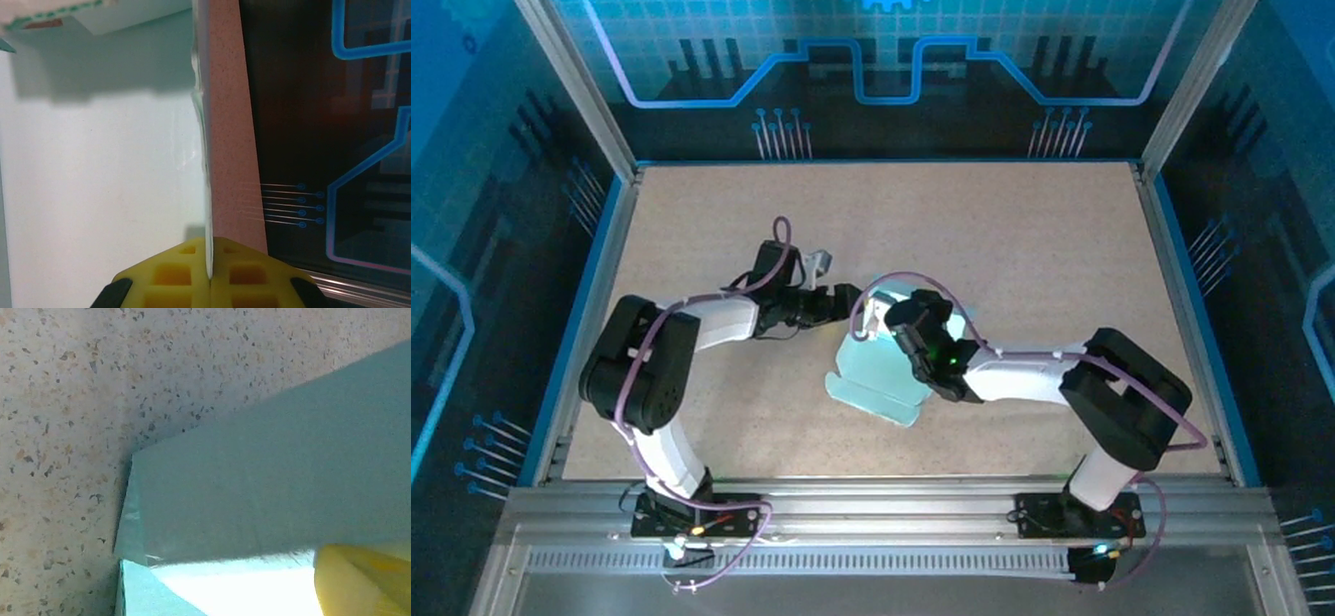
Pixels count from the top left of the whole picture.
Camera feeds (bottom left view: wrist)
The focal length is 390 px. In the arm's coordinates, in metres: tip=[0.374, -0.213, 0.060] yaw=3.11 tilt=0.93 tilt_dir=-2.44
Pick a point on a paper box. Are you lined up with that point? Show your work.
Paper box: at (310, 471)
Going straight down, the gripper lands at: (51, 534)
Error right in the image ~ 0.030 m
Error up in the image ~ 0.021 m
Image right, in the arm's axes = (cos(yaw), sin(yaw)) = (cos(3.11), sin(3.11)) = (-1.000, 0.032)
Image up, in the arm's axes = (-sin(yaw), cos(yaw)) = (-0.032, -1.000)
Move = error right * image right + error up * image up = 0.030 * (-1.000, 0.032) + 0.021 * (-0.032, -1.000) = (-0.031, -0.020) m
New position = tip + move = (0.374, -0.213) + (-0.031, -0.020) = (0.343, -0.233) m
Length of the move = sqrt((-0.031)**2 + (-0.020)**2) = 0.037 m
Lined up (within 0.02 m)? 0.037 >= 0.02, so no
